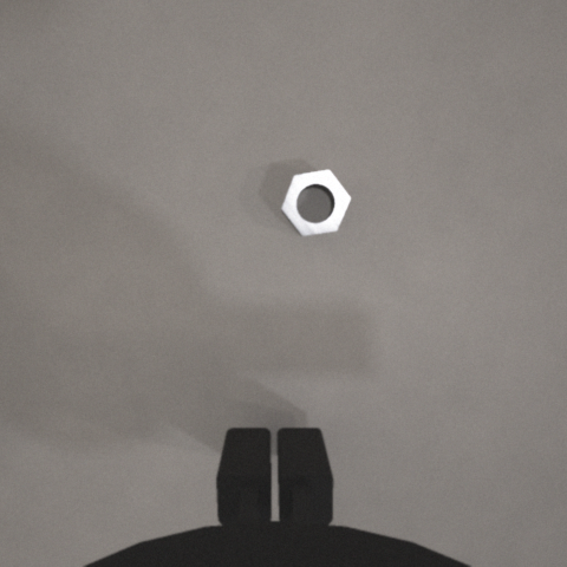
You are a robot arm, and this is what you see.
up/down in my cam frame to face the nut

up

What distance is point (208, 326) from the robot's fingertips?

34 millimetres

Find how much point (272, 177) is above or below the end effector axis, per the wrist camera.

up by 65 millimetres

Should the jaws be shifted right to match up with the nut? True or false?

true

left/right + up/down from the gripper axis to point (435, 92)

right by 36 millimetres, then up by 83 millimetres

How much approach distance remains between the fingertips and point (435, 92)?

6 millimetres

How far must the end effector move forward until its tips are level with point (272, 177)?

6 millimetres

